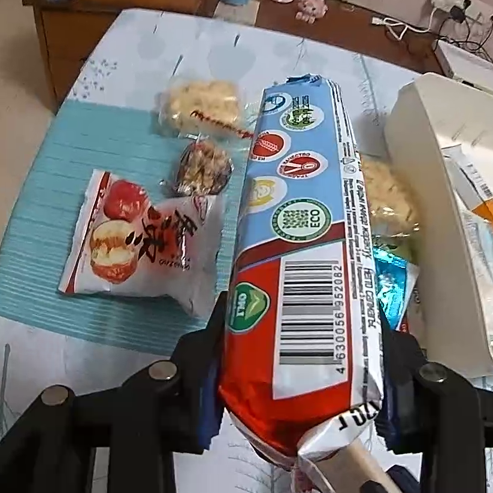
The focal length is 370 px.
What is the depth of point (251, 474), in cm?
21.6
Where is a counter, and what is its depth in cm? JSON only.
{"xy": [14, 378], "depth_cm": 19.5}
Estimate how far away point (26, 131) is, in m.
1.008
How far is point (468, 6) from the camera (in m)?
1.199
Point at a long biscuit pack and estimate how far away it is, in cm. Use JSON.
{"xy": [304, 235], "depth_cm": 10.8}
